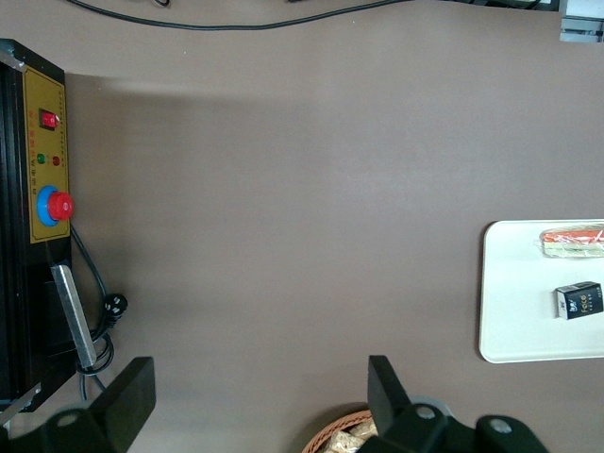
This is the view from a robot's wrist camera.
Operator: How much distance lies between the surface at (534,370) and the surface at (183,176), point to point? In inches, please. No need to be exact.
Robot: ~27 in
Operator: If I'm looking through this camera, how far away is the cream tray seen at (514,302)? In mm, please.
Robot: ~635 mm
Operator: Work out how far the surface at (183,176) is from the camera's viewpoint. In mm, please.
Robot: ~555 mm
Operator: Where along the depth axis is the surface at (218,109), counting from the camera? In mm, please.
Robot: ~551 mm
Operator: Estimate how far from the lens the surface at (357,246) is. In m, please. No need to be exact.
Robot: ~0.60 m
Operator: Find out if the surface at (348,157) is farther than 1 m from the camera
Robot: no
